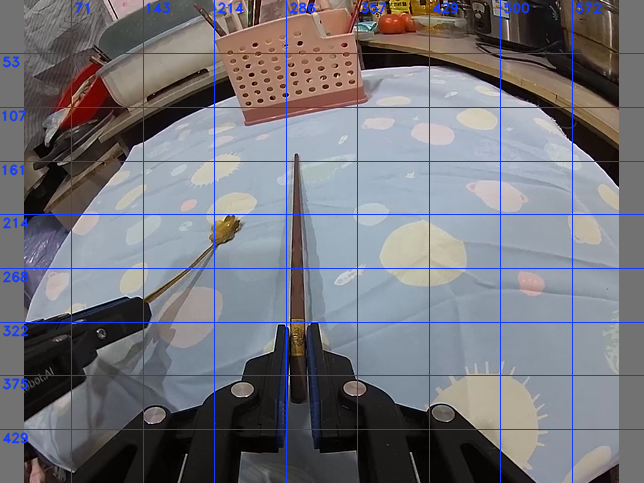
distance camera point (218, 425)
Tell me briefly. The distance between the lens and point (218, 425) is 55 millimeters.
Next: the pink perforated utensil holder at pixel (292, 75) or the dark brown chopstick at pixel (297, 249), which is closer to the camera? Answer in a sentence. Checking the pink perforated utensil holder at pixel (292, 75) against the dark brown chopstick at pixel (297, 249), the one with less depth is the dark brown chopstick.
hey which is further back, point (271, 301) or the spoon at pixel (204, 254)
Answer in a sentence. Of point (271, 301) and the spoon at pixel (204, 254), the more distant from the viewpoint is the spoon at pixel (204, 254).
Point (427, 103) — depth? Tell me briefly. The z-distance from the camera to point (427, 103) is 334 millimeters.
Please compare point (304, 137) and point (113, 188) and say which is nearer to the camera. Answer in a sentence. Of point (113, 188) and point (304, 137), the one nearer the lens is point (304, 137).
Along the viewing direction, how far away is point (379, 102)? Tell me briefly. Point (379, 102) lies at roughly 354 millimeters from the camera.
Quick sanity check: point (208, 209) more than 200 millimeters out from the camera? yes
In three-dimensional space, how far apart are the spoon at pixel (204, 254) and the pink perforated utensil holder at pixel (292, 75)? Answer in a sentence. The spoon at pixel (204, 254) and the pink perforated utensil holder at pixel (292, 75) are 283 millimeters apart.
